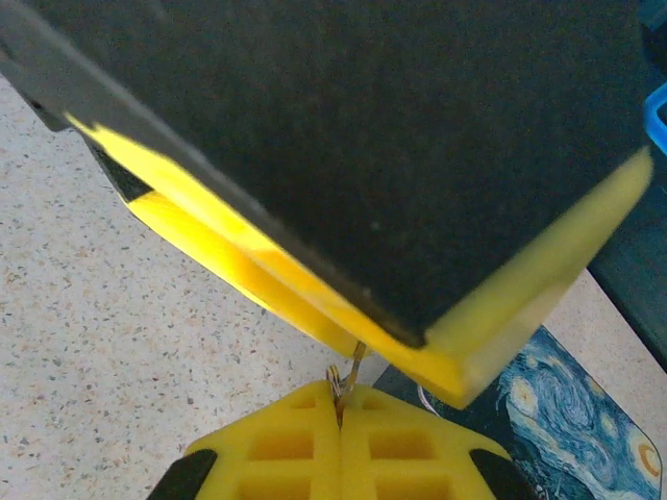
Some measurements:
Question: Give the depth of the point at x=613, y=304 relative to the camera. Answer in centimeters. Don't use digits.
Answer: Fifty-two centimetres

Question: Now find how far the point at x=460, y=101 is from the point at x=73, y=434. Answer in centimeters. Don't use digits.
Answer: Twenty-four centimetres

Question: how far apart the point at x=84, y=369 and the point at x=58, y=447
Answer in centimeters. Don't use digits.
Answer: Four centimetres

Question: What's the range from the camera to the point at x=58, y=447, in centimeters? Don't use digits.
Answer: Nineteen centimetres

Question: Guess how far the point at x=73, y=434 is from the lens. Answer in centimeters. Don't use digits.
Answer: Twenty centimetres

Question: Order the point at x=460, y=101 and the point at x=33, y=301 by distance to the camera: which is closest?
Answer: The point at x=460, y=101

